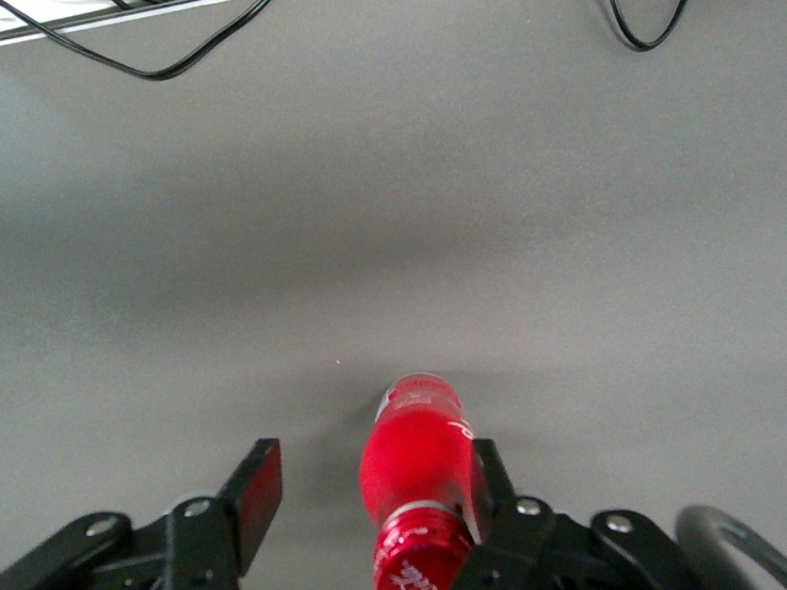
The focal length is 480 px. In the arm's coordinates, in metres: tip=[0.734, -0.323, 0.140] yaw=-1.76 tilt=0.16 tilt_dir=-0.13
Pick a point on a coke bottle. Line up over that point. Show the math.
Coke bottle: at (418, 473)
Going straight down, the gripper lands at: (377, 428)
Offset right in the picture ≈ 0.016 m
Offset up in the picture ≈ -0.006 m
Picture right, in the arm's axes = (cos(yaw), sin(yaw)) = (cos(-1.76), sin(-1.76)) = (-0.188, -0.982)
Picture up, in the arm's axes = (-sin(yaw), cos(yaw)) = (0.982, -0.188)
Move = offset right × picture right + offset up × picture up = 0.016 × (-0.188, -0.982) + (-0.006) × (0.982, -0.188) = (-0.009, -0.015) m
Goal = tip + move = (0.734, -0.323) + (-0.009, -0.015) = (0.725, -0.338) m
Length of the move = √((-0.009)² + (-0.015)²) = 0.017 m
Lined up to begin with (within 0.02 m)? 0.017 < 0.02, so yes
